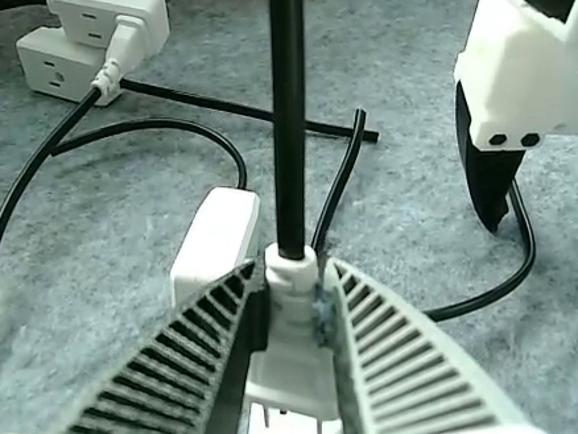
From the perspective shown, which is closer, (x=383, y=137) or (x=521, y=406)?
(x=521, y=406)

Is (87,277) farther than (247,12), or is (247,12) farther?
(247,12)

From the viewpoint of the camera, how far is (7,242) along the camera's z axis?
238 mm

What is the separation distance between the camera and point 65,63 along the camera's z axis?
0.294m

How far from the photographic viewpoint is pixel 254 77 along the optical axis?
0.327m

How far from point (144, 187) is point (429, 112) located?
0.473 ft

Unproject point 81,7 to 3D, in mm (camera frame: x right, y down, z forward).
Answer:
(-96, -97, 277)

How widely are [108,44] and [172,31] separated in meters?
0.088

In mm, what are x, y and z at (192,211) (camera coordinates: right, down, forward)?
(-40, -2, 246)

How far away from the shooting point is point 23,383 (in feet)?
0.625

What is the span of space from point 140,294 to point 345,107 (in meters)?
0.145

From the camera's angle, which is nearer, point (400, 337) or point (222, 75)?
point (400, 337)

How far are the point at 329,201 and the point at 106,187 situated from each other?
0.097 meters

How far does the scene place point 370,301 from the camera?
110mm

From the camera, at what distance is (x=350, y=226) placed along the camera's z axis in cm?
23.7

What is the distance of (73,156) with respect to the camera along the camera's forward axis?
277 mm

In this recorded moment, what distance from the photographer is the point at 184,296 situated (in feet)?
0.609

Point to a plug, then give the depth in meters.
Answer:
(288, 372), 0.133 meters
